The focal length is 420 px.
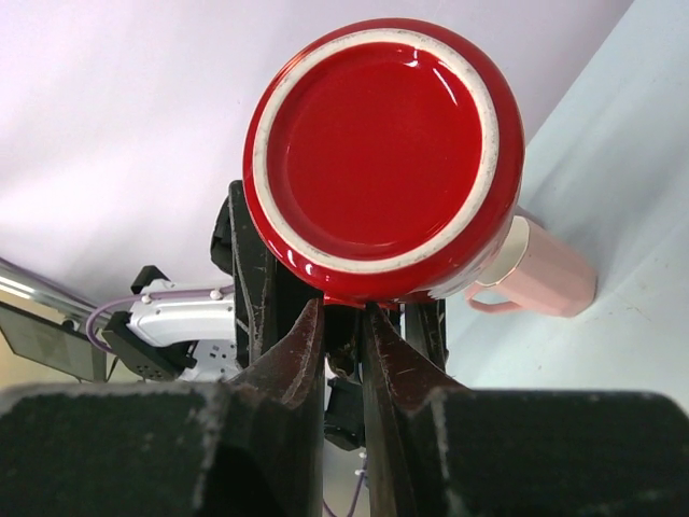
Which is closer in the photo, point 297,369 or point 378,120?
point 297,369

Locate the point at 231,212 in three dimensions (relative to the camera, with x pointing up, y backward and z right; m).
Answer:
(0.026, -0.230, -0.064)

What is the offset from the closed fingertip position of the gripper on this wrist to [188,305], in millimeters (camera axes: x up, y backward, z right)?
(-28, -282, -163)

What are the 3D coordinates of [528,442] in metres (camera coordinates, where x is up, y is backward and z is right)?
(-0.014, -0.031, 0.013)

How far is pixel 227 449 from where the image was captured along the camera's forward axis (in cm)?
3.8

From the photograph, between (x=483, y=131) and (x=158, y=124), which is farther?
(x=158, y=124)

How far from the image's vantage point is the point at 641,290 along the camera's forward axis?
1.308ft

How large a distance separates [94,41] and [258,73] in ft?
0.842

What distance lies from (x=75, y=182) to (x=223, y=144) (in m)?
0.285

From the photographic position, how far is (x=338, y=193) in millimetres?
112

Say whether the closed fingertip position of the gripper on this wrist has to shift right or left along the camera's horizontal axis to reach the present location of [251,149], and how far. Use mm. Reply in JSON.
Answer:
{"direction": "left", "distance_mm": 25}

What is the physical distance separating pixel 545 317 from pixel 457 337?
16.7cm

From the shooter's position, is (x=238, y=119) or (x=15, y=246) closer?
(x=238, y=119)

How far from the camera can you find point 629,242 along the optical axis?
0.434m

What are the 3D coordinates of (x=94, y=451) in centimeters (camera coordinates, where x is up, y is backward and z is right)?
(-1.4, -3.1, -1.9)

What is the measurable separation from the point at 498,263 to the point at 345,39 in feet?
1.270

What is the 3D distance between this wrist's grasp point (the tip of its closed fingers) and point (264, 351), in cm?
4.9

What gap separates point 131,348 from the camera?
472mm

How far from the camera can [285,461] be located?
0.055m

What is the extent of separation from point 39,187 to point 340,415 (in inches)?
26.68

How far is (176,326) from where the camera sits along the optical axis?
449mm

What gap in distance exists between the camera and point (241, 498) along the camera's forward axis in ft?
0.142

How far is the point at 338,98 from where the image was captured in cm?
11.4

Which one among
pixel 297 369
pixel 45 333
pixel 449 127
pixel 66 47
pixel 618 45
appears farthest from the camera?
pixel 45 333

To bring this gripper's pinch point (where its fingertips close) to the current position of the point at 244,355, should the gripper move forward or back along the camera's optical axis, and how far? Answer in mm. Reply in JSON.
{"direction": "forward", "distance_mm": 78}

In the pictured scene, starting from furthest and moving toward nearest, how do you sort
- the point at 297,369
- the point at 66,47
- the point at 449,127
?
the point at 66,47, the point at 449,127, the point at 297,369

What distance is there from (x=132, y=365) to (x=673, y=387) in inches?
21.79
